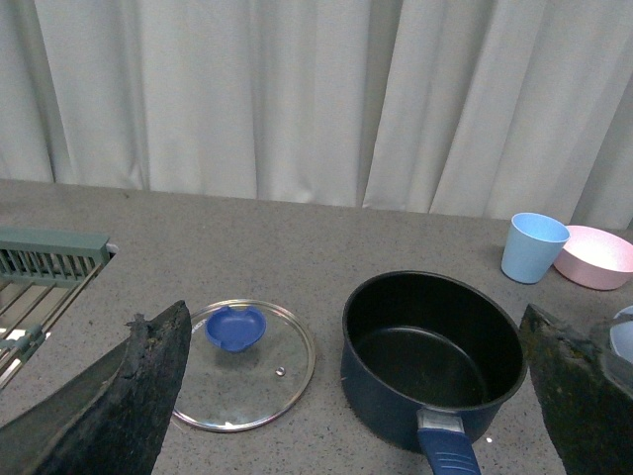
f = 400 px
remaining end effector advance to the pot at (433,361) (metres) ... 0.231
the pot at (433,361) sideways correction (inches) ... right 4.7
